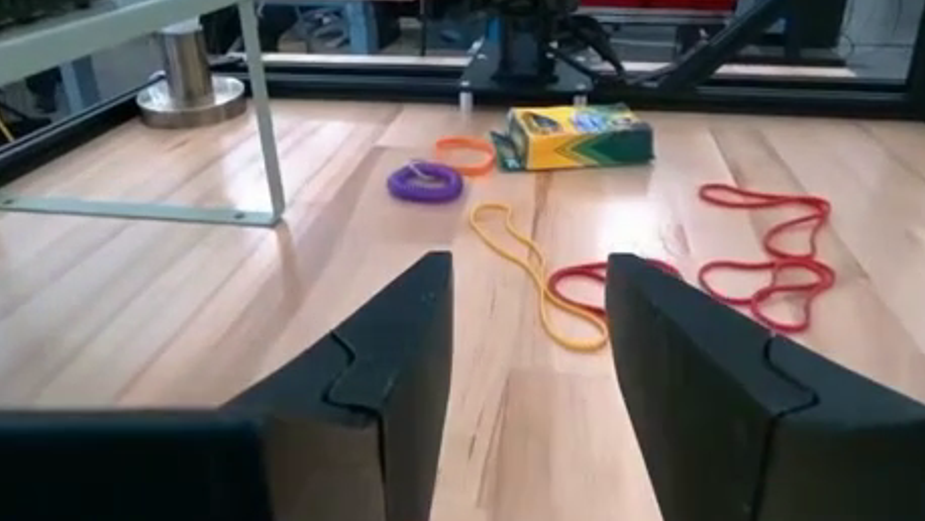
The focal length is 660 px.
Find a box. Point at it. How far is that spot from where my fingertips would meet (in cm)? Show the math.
Where the fingertips would meet: at (534, 287), depth: about 11.0 cm
Box: at (560, 138), depth: about 47.9 cm
Ahead = object depth - fingertip depth = 47.9 - 11.0 = 36.9 cm
Right of the fingertips: about 5.3 cm
Down from the fingertips: about -4.4 cm
Distance = sqrt(ahead^2 + right^2 + down^2) = sqrt(36.9^2 + 5.3^2 + (-4.4)^2) = 37.5 cm
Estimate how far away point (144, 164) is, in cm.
50.3
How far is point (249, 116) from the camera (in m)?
0.608
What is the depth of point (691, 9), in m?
3.663
